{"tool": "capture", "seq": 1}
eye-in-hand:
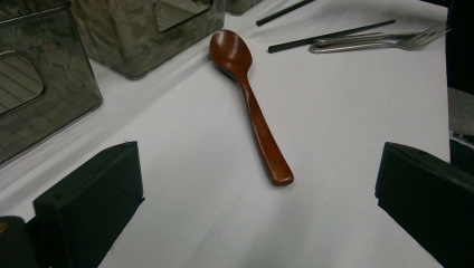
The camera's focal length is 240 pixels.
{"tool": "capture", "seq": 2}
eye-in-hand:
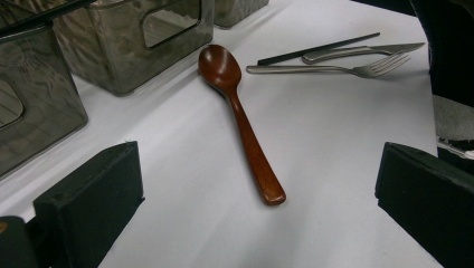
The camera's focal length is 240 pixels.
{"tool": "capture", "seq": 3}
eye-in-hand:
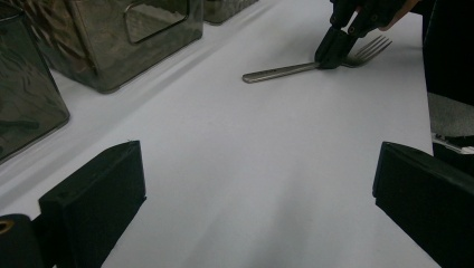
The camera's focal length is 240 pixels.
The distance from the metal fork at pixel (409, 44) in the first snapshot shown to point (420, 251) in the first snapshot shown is 28.2 centimeters.
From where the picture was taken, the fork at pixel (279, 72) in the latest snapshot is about 25.7 centimeters away.
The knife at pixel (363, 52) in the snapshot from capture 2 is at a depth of 32.5 centimeters.
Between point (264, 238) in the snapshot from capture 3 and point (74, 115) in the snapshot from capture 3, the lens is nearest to point (264, 238) in the snapshot from capture 3.
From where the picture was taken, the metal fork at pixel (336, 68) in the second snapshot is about 28.4 centimeters away.
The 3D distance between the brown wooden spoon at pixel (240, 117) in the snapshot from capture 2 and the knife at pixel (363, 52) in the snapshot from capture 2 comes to 22.9 centimeters.
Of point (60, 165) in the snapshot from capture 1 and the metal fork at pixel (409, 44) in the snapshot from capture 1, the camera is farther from the metal fork at pixel (409, 44) in the snapshot from capture 1.
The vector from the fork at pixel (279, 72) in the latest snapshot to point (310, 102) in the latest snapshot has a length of 5.1 centimeters.
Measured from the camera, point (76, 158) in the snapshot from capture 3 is 16.3 centimeters away.
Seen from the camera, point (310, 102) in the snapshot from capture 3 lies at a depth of 23.1 centimeters.
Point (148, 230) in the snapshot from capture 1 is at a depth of 13.8 centimeters.
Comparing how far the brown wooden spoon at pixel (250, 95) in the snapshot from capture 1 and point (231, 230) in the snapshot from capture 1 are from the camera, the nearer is point (231, 230) in the snapshot from capture 1.
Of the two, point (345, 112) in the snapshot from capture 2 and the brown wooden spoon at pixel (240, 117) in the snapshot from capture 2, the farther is point (345, 112) in the snapshot from capture 2.
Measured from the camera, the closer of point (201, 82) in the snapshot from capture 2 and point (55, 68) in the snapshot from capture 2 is point (55, 68) in the snapshot from capture 2.
